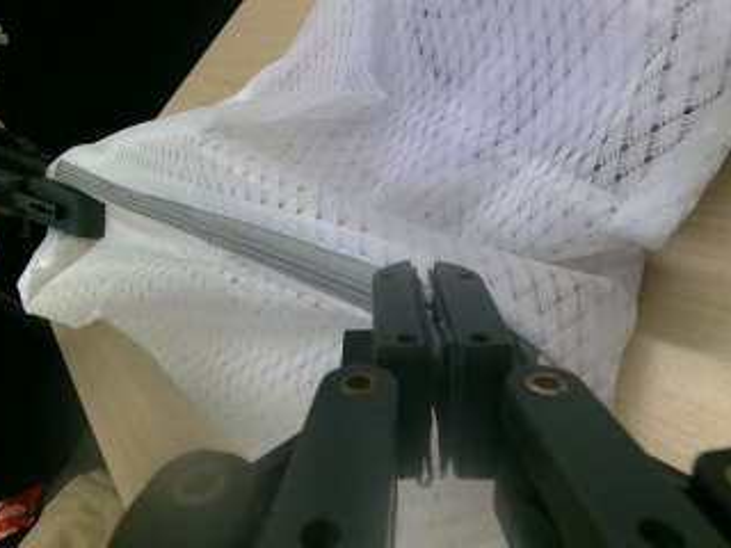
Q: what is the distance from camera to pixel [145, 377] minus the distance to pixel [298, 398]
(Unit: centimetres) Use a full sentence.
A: With pixel [298, 398] set to zero depth, pixel [145, 377] sits at 13.3 centimetres.
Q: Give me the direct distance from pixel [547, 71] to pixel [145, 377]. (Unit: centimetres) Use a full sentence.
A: The actual distance between pixel [547, 71] and pixel [145, 377] is close to 26.6 centimetres.
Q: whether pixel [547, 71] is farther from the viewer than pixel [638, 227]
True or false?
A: True.
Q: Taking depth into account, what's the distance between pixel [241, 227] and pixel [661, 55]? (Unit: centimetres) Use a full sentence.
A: Pixel [241, 227] and pixel [661, 55] sit about 13.4 centimetres from each other.
